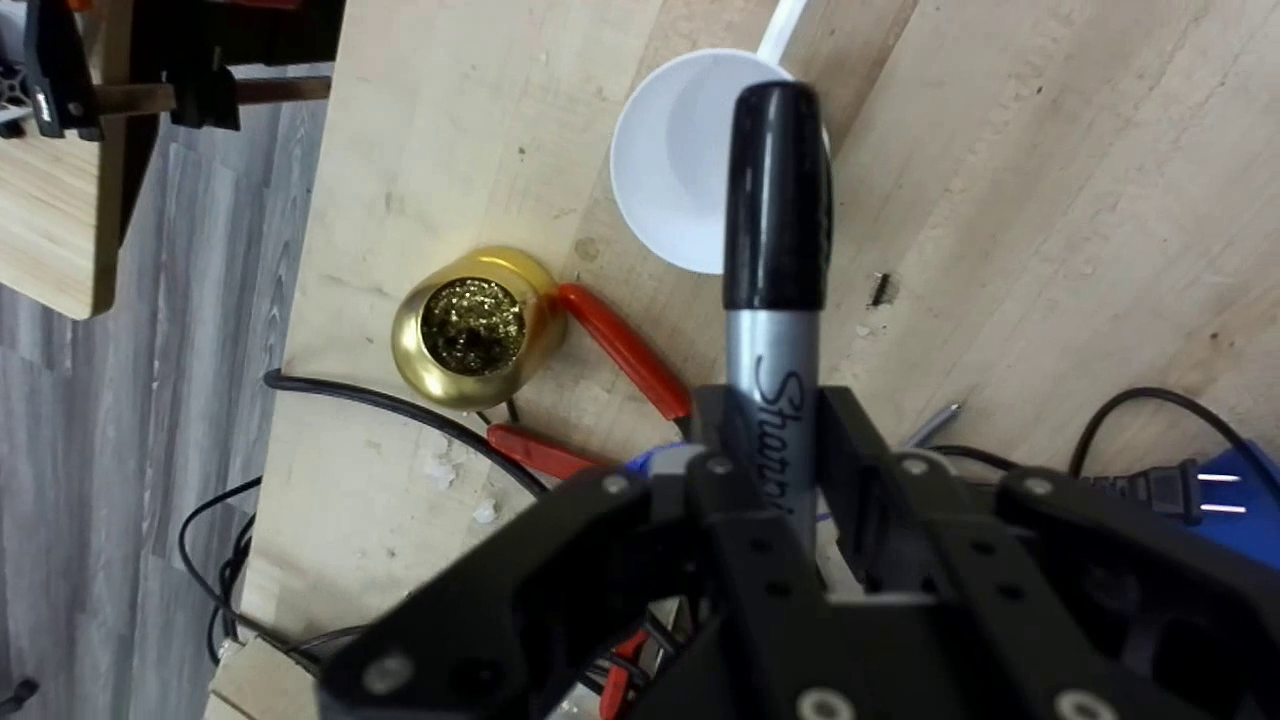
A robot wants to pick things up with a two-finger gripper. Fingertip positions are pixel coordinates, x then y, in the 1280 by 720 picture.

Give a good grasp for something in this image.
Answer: [[434, 380], [434, 433]]

